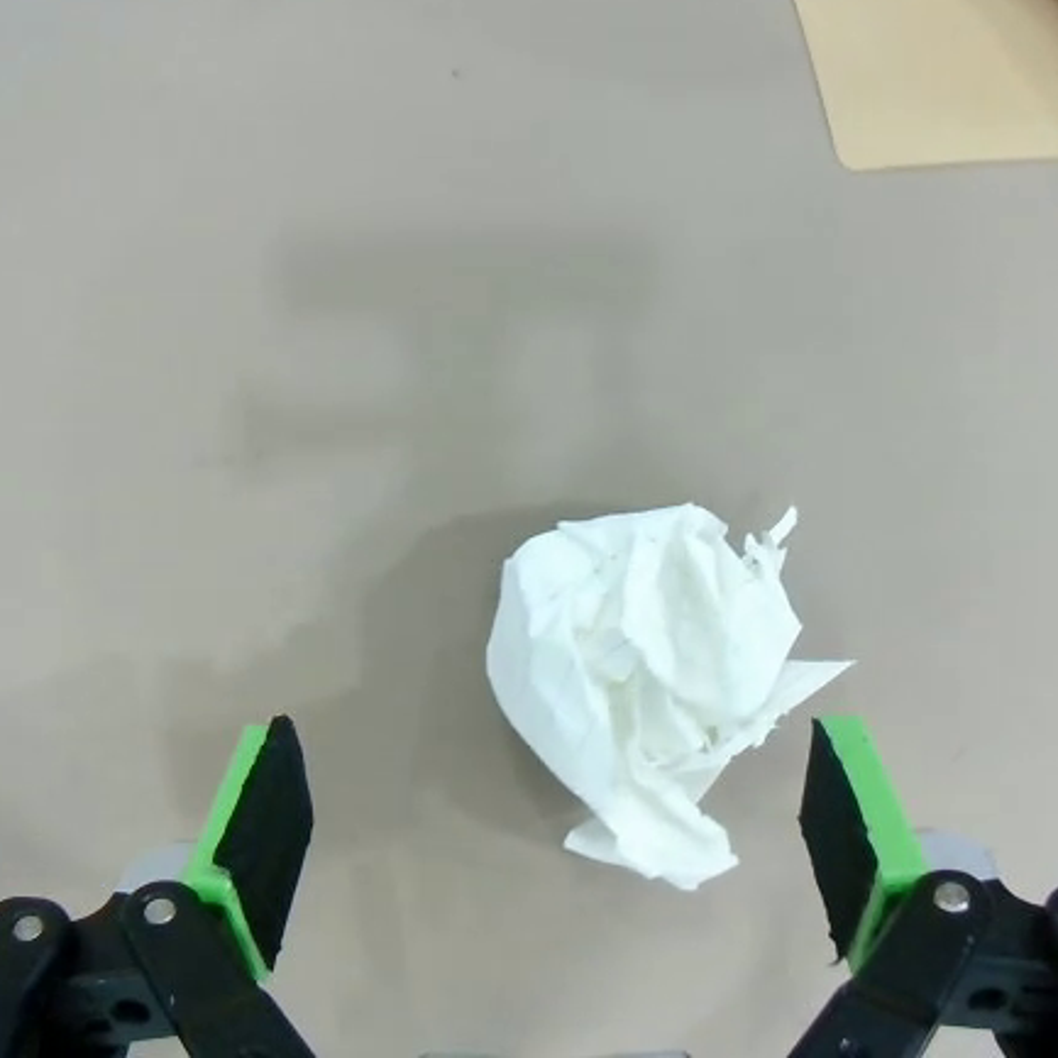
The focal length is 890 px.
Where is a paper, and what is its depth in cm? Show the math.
Pixel: (643, 641)
Opposite edges: (526, 740), (790, 650)
Size in pixels = sqrt((790 - 526)^2 + (740 - 650)^2) = 279 px
Actual size: about 5.3 cm
Depth = focal length * actual size / size in pixels = 890 * 5.3 / 279 = 16.9 cm
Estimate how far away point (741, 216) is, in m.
0.192
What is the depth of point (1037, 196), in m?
0.204
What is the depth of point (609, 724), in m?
0.160
